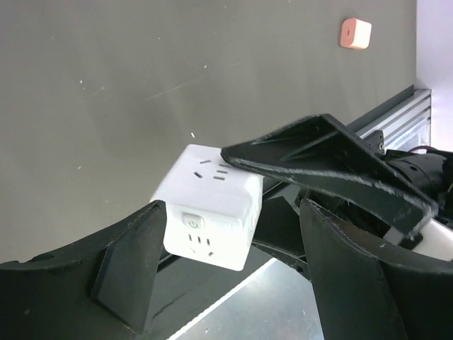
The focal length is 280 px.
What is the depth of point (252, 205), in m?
0.17
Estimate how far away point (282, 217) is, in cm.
24.2
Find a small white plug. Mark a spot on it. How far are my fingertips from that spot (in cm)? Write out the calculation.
Where the fingertips would meet: at (231, 206), depth ≈ 14.9 cm
Small white plug: at (213, 198), depth ≈ 16.3 cm
Forward = object depth - fingertip depth = 16.3 - 14.9 = 1.4 cm
Right of the fingertips ≈ -1.1 cm
Down from the fingertips ≈ -0.3 cm
Straight-line distance = √(forward² + right² + down²) = √(1.4² + (-1.1)² + (-0.3)²) = 1.8 cm
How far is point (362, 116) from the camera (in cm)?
56.1
